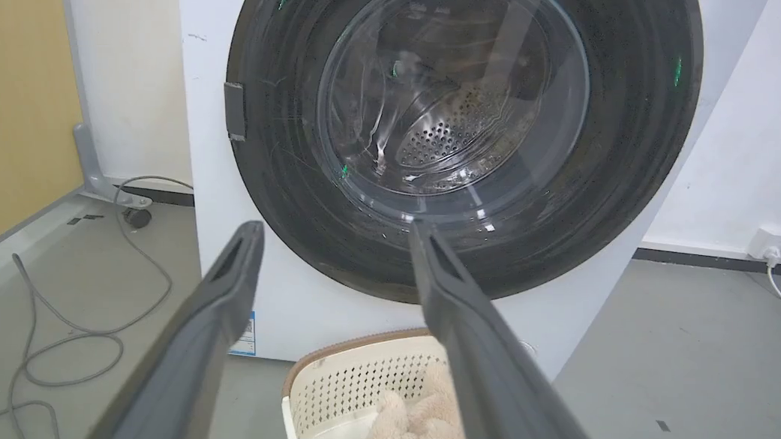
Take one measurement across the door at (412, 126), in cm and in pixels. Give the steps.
Physical size: about 48.3 cm
Endpoints: (228, 126), (689, 126)
Size in pixels = 689 - 228 = 461 px
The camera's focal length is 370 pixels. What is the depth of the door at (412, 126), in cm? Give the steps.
Depth = focal length * physical size / size in pixels = 370 * 48.3 / 461 = 38.8 cm
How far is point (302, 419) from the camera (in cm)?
53.3
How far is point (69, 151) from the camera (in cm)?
94.1
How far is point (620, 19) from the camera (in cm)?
34.1
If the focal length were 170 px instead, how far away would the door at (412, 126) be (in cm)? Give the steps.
Depth = focal length * physical size / size in pixels = 170 * 48.3 / 461 = 17.8 cm
